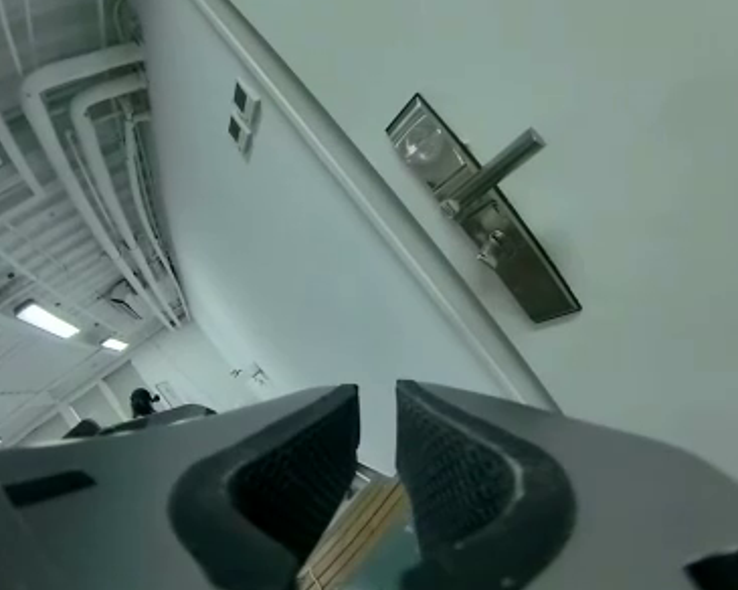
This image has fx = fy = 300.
How far from the camera would you say pixel column 302, row 213 is in centimetres? The depth is 78.7 cm.
What's the depth to pixel column 451, row 243 in centimetres? The camera is 49.1 cm from pixel column 451, row 243.
Let me know the depth of pixel column 528, row 314. Give it in centimetres. About 46.8 cm.
I want to know how far pixel column 348, row 21 is from pixel column 633, row 79. Give it in centimetres. The distance is about 39.6 cm.
Which of pixel column 348, row 21 and pixel column 100, row 156 is the camera farther from? I think pixel column 100, row 156.
Roughly how far is pixel column 528, row 314 from pixel column 451, row 243 in the actual scene in centimetres? That's roughly 17.1 cm.
